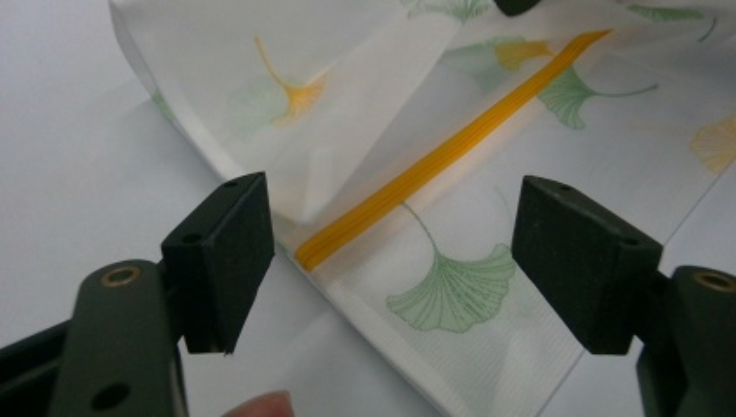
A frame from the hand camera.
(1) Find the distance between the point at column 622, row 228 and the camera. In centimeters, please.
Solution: 7.3 centimeters
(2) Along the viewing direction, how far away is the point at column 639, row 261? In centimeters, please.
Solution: 7.0 centimeters
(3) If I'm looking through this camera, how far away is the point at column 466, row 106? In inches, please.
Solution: 8.2 inches
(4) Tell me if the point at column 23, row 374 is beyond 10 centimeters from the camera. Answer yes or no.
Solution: no
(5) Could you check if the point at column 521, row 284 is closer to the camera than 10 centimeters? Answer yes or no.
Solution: no
